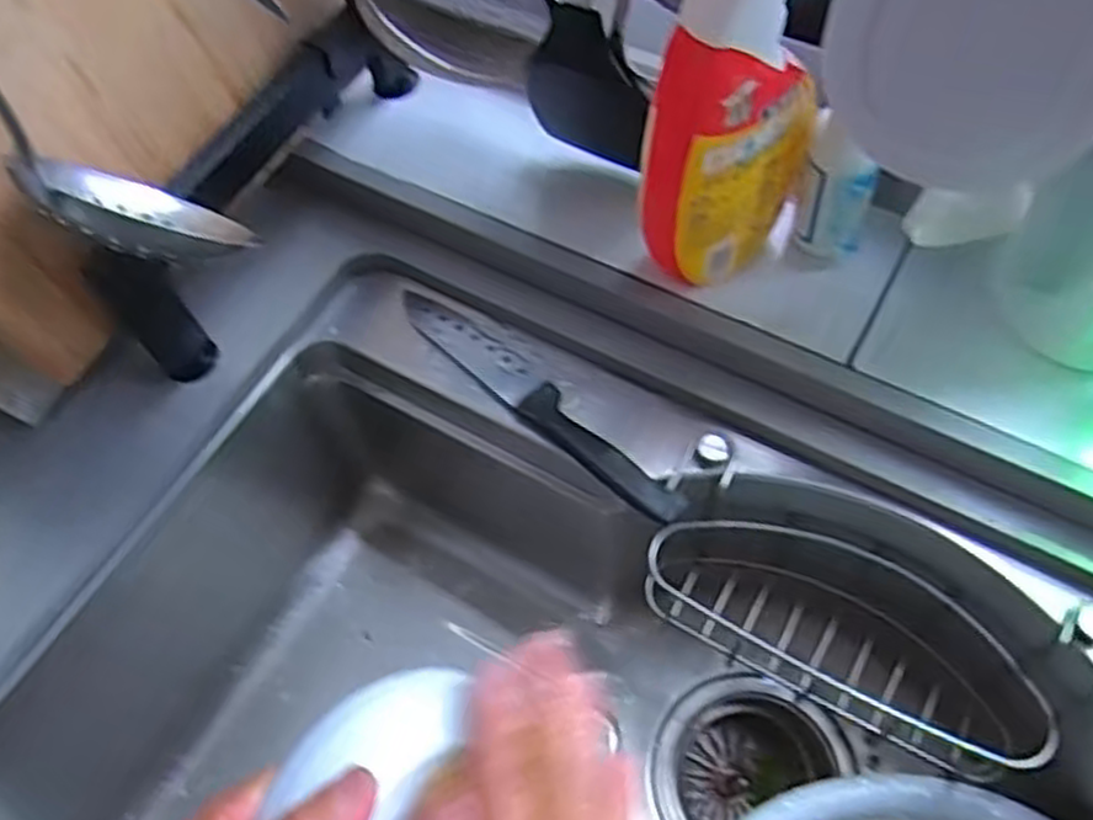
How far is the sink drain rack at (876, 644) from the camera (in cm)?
53.6
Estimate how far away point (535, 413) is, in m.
0.52
